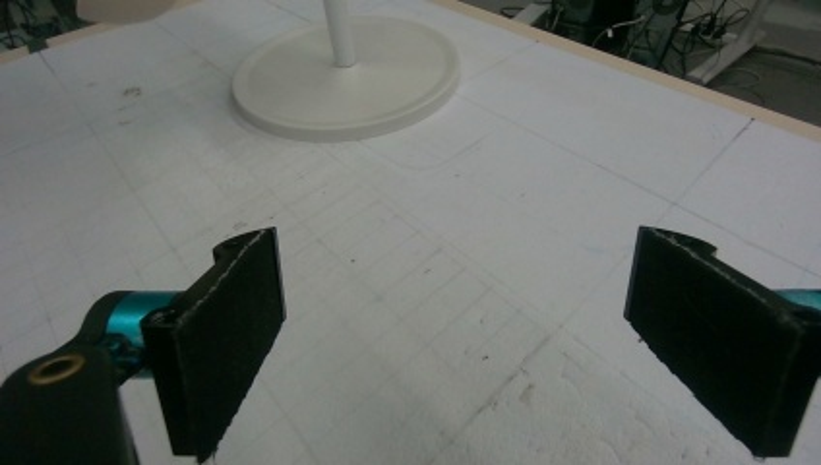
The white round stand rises 3.4 cm from the table.
